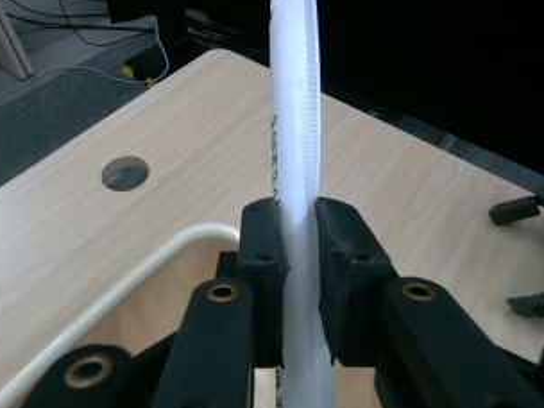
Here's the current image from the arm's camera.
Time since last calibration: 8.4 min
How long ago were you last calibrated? 8.4 minutes ago
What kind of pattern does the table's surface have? It has a pale wood-grain pattern.
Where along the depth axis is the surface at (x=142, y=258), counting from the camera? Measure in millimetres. roughly 349 mm
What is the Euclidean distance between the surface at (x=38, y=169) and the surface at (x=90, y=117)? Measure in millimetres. roughly 1104 mm
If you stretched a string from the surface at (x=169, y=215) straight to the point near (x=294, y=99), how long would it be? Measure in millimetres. roughly 287 mm
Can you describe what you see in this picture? My two black gripper jaws are holding a long, whitish, translucent object upright above a light wooden table, with part of a white-rimmed container at the lower left and cables on the floor behind.
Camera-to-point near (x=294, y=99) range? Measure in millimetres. roughly 116 mm
